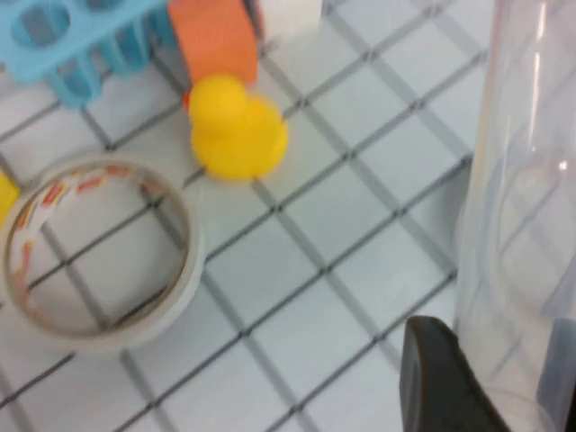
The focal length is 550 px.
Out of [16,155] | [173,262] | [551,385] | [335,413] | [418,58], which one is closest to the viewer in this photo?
[551,385]

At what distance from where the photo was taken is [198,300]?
0.837ft

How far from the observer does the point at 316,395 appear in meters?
0.240

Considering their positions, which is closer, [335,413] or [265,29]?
[335,413]

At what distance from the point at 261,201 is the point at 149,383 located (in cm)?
10.0

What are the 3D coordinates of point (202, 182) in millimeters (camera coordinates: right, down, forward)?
(-45, -20, 278)

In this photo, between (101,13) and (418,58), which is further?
(418,58)

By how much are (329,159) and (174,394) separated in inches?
5.35

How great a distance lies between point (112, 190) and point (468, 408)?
9.06 inches

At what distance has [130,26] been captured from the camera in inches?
10.84

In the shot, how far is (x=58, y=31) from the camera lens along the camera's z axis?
0.861 ft

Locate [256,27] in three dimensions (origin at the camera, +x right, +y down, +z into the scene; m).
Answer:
(-0.018, -0.107, 0.303)

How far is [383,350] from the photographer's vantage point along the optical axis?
0.812 feet

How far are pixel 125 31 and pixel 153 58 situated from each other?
0.091 ft

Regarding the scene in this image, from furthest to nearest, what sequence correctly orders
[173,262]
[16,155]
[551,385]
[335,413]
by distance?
1. [16,155]
2. [173,262]
3. [335,413]
4. [551,385]

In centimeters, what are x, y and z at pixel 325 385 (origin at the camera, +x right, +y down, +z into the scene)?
(1.5, 7.2, 24.1)

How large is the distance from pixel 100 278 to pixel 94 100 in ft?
0.330

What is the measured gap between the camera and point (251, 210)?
27.2 centimetres

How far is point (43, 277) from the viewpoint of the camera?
257mm

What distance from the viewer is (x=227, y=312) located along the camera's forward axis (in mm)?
253

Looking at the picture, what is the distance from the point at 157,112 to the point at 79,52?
0.169ft

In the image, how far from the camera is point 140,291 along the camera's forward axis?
255mm

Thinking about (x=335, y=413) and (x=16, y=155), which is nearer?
(x=335, y=413)
